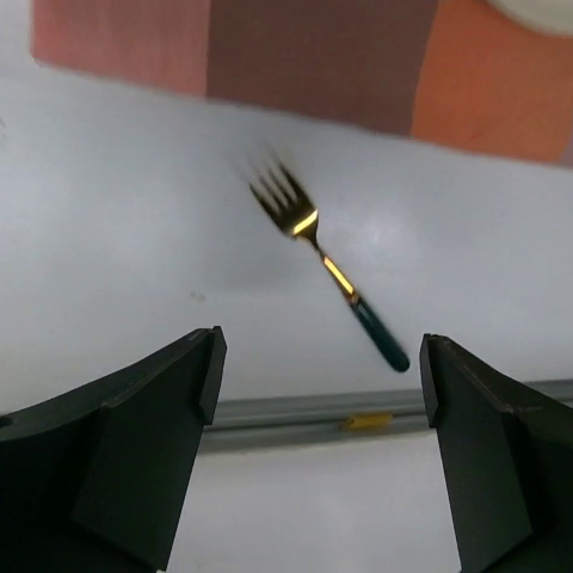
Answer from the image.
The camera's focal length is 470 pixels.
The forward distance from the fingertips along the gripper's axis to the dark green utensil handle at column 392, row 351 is 0.098 meters.
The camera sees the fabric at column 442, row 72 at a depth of 0.237 meters.
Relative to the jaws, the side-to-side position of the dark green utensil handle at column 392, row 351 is 0.044 meters right.
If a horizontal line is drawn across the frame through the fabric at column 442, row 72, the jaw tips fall below it.
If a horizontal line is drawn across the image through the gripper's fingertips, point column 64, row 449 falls below it.
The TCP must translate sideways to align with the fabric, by 0.058 meters right.
